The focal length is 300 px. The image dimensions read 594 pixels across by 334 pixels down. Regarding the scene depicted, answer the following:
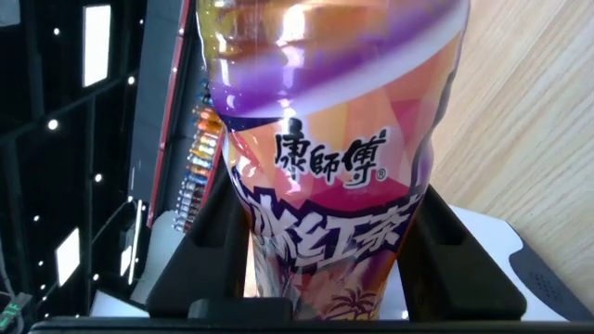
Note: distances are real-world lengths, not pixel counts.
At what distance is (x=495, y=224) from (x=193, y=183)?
6.687 feet

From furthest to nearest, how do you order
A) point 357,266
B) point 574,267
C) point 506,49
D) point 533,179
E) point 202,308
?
point 506,49, point 533,179, point 574,267, point 357,266, point 202,308

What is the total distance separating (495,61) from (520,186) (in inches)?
4.50

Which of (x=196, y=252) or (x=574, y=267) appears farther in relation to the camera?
(x=574, y=267)

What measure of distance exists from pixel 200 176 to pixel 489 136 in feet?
6.44

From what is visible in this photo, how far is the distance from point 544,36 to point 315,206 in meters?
0.23

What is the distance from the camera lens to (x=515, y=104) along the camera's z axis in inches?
8.23

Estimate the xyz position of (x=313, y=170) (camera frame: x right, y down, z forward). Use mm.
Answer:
(4, 1, 66)

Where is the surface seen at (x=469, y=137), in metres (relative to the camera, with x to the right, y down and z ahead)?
(0.145, -0.024, 0.246)

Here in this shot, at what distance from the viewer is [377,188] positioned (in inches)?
2.74

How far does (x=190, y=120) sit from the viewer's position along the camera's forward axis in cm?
192.2

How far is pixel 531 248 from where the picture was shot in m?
0.17

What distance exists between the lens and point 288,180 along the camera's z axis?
2.72 inches

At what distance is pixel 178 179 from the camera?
2.10m

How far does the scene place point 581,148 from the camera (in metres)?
0.16

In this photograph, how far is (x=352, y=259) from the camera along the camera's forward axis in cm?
8.3

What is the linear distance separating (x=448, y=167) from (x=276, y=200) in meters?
0.23

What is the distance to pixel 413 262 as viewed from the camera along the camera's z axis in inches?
3.40

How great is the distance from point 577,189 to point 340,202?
0.16 m

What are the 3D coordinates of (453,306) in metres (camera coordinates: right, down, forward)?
(0.034, 0.029, 0.063)

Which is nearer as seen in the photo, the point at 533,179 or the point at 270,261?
the point at 270,261

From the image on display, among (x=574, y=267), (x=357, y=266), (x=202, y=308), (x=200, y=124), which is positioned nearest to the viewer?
(x=202, y=308)

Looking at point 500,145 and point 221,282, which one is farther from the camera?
point 500,145
